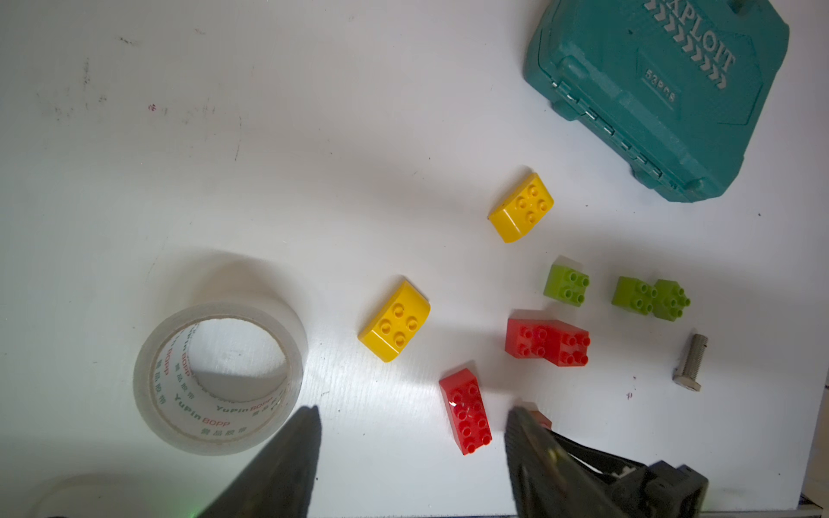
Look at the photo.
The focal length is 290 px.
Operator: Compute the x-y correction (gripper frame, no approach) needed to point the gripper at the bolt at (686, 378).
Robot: right by 32.8 cm, down by 18.9 cm
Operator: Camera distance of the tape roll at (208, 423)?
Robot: about 19.5 cm
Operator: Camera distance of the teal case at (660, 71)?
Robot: about 25.4 cm
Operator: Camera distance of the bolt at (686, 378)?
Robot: about 34.7 cm
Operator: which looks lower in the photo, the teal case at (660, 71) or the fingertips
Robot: the fingertips
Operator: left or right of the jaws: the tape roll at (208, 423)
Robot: left
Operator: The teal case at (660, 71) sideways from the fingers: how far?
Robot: right by 21.7 cm
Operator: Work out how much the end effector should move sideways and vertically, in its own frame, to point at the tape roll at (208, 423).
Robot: left by 13.9 cm, down by 9.3 cm
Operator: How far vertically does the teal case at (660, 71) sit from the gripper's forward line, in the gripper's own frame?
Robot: up by 11.2 cm
